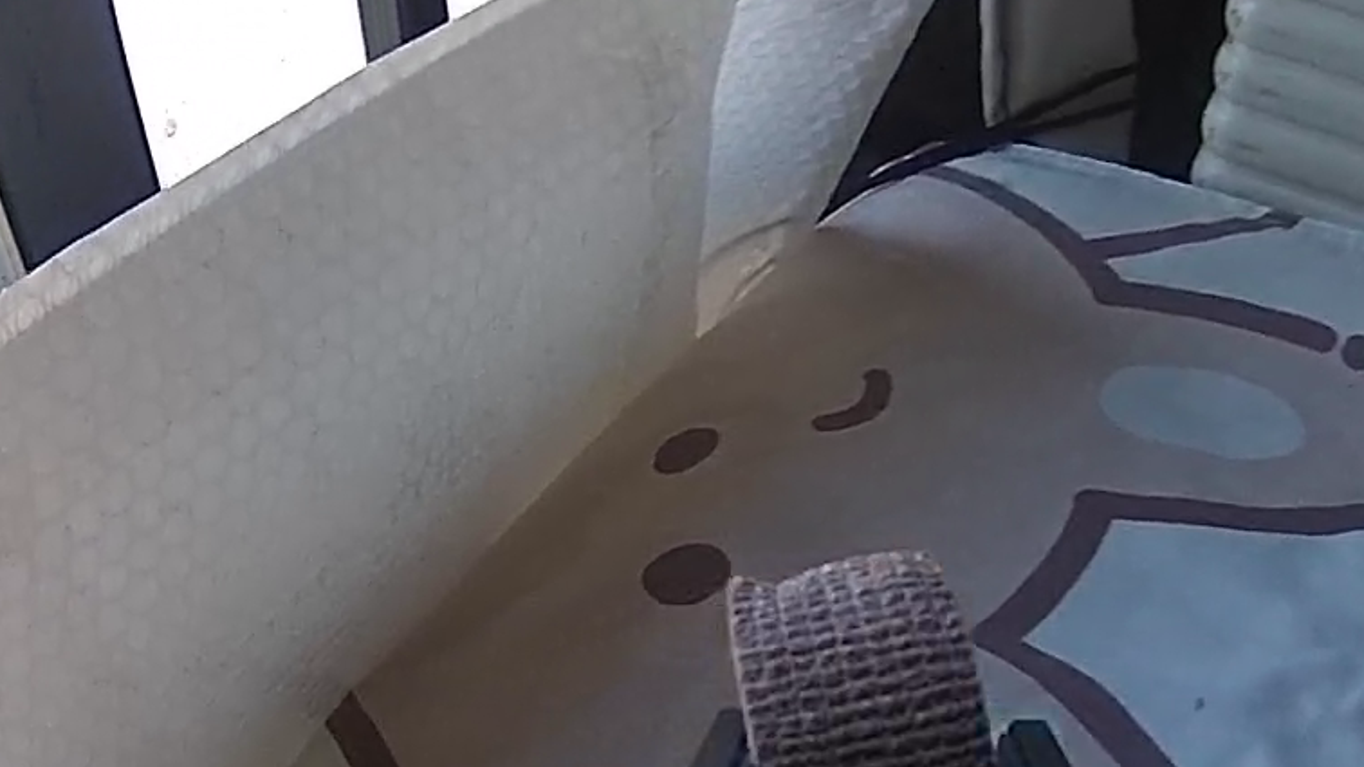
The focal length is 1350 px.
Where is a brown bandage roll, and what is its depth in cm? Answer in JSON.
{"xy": [854, 661], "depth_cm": 13.6}
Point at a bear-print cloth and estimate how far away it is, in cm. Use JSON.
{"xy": [1355, 538], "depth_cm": 39.2}
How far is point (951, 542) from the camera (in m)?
0.387
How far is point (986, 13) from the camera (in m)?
0.513
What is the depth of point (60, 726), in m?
0.237
